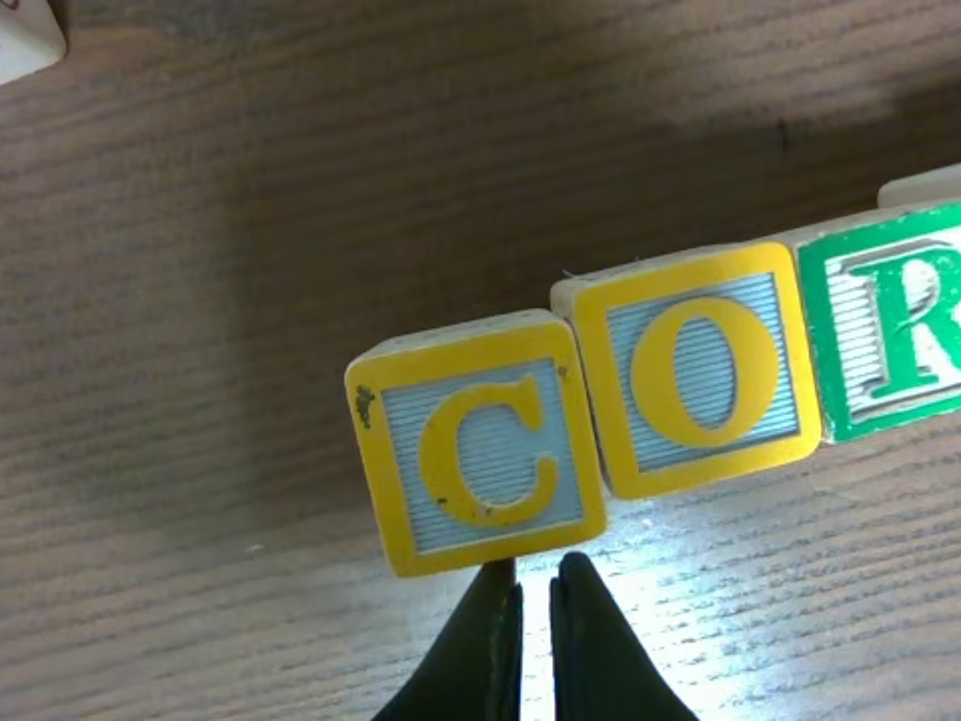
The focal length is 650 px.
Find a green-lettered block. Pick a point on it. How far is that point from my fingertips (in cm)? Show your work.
Where the fingertips would meet: pixel (524, 592), depth ≈ 9.5 cm
Green-lettered block: pixel (911, 277), depth ≈ 8.6 cm
Forward = object depth − fingertip depth = 8.6 − 9.5 = -0.9 cm
Right of the fingertips ≈ 5.1 cm
Down from the fingertips ≈ -4.5 cm
Straight-line distance = √(forward² + right² + down²) = √((-0.9)² + 5.1² + (-4.5)²) = 6.9 cm
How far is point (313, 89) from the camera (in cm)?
10.6
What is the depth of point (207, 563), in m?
0.115
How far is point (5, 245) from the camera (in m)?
0.106
